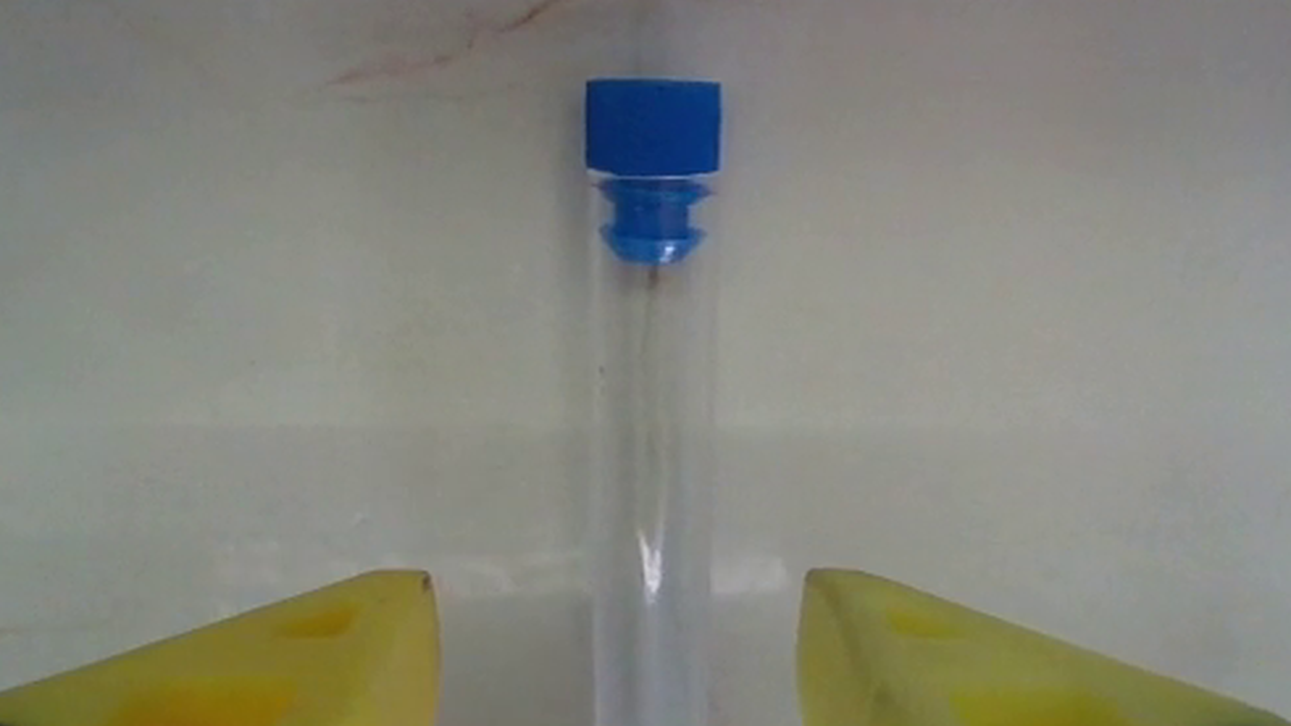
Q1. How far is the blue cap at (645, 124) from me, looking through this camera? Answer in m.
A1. About 0.115 metres from the camera.

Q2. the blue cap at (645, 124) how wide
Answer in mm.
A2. Something like 15 millimetres.

